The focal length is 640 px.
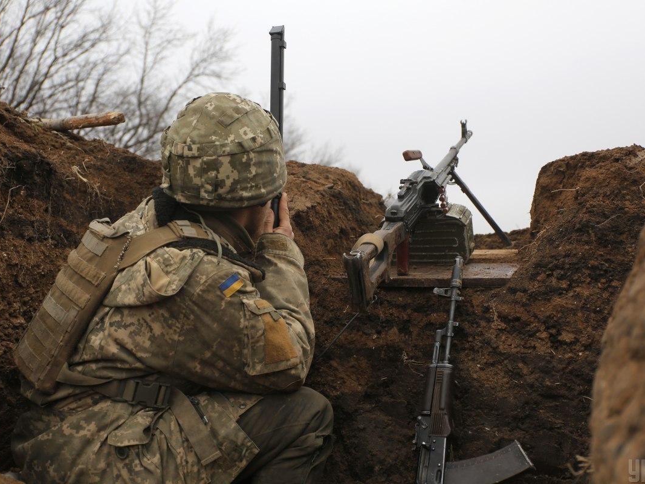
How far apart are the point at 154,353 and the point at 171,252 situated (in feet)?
1.45

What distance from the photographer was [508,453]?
12.3 feet

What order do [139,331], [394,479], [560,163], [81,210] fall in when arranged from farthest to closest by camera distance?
[560,163]
[81,210]
[394,479]
[139,331]

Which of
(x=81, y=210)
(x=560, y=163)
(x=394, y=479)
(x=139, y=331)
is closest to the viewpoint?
(x=139, y=331)

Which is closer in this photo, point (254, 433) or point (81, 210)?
point (254, 433)

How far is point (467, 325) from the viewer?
14.8 feet

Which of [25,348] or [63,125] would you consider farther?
[63,125]

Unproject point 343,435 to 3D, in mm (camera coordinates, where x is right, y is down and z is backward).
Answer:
(140, 1285, -4234)

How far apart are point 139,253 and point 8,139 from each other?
2.69 metres

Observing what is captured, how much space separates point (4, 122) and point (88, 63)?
999 cm

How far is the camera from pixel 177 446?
9.22 feet

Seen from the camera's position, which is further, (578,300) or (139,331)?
(578,300)

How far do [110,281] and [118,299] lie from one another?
103 millimetres

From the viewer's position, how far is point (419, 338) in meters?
4.65

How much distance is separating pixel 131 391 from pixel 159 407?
0.15 meters

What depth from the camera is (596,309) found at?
13.8 ft

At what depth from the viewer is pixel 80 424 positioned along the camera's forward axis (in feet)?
9.26

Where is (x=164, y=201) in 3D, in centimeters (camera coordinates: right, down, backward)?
(-75, -20, -305)

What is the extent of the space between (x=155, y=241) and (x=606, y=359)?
201 cm

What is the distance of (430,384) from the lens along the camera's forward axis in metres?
3.99

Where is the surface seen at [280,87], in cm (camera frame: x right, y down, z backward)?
(-28, -105, -432)

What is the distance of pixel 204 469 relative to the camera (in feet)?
9.36

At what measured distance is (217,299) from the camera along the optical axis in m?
2.72
